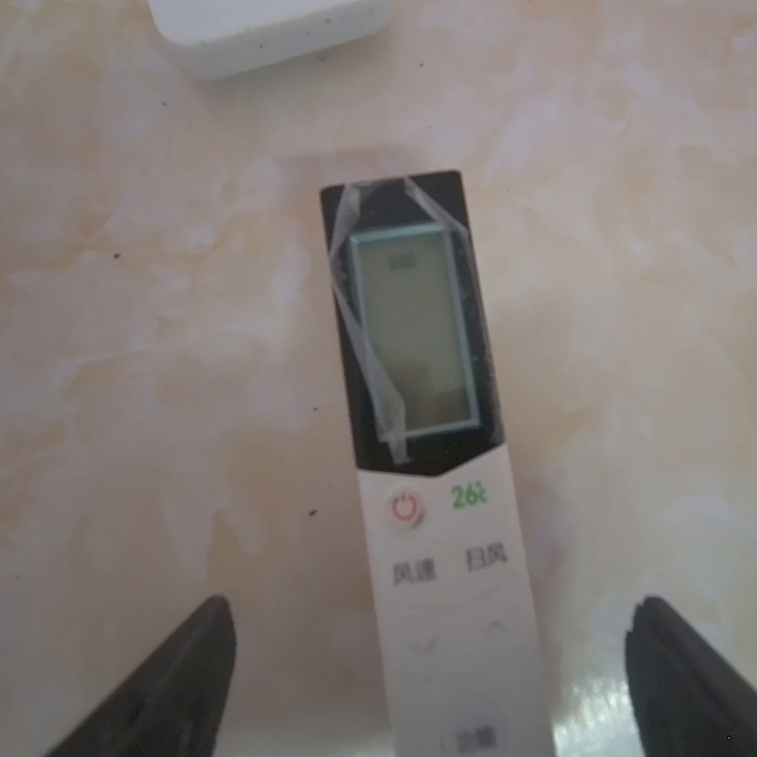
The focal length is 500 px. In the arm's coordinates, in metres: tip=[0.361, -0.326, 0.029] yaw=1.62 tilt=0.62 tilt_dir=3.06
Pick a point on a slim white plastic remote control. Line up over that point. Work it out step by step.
Slim white plastic remote control: at (466, 681)
Going straight down, the gripper lands at: (425, 630)
Offset right in the image ≈ 0.008 m
Offset up in the image ≈ -0.008 m
Image right, in the arm's axes = (cos(yaw), sin(yaw)) = (cos(1.62), sin(1.62)) = (-0.049, 0.999)
Image up, in the arm's axes = (-sin(yaw), cos(yaw)) = (-0.999, -0.049)
Move = offset right × image right + offset up × image up = 0.008 × (-0.049, 0.999) + (-0.008) × (-0.999, -0.049) = (0.008, 0.008) m
New position = tip + move = (0.361, -0.326) + (0.008, 0.008) = (0.369, -0.318) m
Distance to move = √(0.008² + 0.008²) = 0.011 m
Lined up before moving (within 0.02 m)? 0.011 < 0.02, so yes
